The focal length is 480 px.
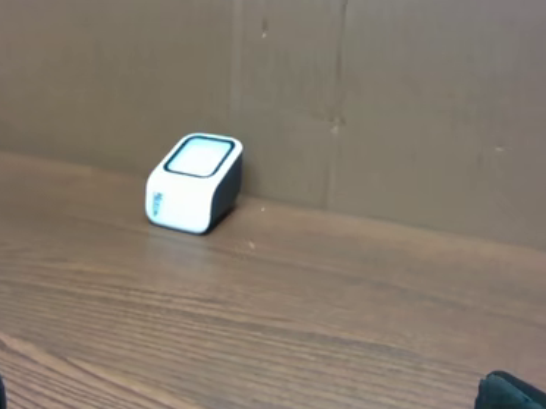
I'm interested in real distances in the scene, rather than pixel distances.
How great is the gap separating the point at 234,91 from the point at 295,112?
0.09 meters

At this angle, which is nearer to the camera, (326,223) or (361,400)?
(361,400)

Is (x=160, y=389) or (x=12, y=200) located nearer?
(x=160, y=389)

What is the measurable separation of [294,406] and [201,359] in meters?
0.08

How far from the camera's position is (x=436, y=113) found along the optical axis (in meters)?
0.56

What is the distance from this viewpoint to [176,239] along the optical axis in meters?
0.55

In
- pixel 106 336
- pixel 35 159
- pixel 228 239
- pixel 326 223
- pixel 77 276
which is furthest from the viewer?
pixel 35 159

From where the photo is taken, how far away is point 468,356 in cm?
38.9

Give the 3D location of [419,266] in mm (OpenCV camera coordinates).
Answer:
(158, 67, 523)

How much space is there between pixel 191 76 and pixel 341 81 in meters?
0.21

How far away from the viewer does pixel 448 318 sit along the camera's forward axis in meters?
0.44

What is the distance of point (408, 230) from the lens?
0.60 m

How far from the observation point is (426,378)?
0.36 metres

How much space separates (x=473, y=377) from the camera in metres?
0.37

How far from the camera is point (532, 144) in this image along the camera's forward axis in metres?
0.54

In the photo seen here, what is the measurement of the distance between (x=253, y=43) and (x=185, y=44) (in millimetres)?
101

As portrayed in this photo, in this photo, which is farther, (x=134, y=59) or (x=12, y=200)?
(x=134, y=59)

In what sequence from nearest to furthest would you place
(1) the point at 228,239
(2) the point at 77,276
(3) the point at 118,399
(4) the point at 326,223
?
(3) the point at 118,399 → (2) the point at 77,276 → (1) the point at 228,239 → (4) the point at 326,223

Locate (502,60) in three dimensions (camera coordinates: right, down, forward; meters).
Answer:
(0.244, -0.153, 0.521)

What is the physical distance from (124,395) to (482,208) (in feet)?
1.49

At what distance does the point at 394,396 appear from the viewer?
344 millimetres

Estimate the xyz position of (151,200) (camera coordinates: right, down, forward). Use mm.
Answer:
(-146, -5, 568)

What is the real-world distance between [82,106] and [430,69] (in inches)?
20.76
